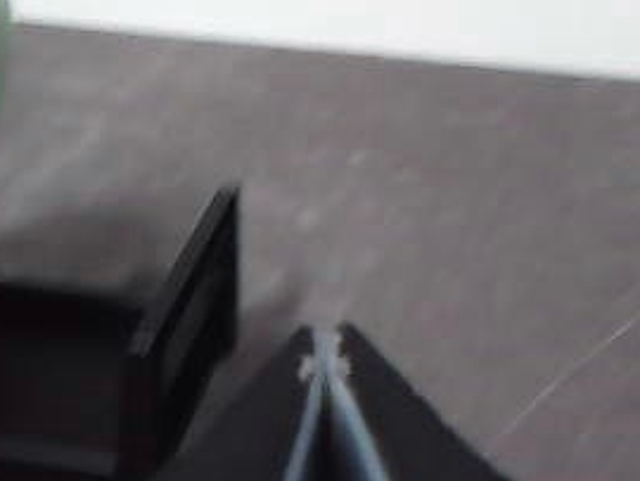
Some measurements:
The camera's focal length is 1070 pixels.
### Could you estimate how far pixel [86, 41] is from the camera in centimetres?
80.3

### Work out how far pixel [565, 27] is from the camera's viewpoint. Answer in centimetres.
79.2

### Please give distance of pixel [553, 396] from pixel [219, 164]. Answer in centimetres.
26.3

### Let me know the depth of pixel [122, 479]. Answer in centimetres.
37.7

